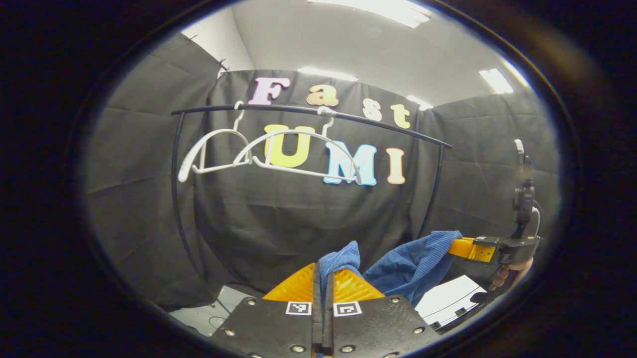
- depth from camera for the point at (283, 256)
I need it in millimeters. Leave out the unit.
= 1002
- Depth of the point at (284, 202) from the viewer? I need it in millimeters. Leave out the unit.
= 948
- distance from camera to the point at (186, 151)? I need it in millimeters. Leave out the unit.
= 749
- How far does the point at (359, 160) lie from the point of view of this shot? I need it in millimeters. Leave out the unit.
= 958
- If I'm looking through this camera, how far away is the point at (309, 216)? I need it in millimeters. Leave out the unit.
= 984
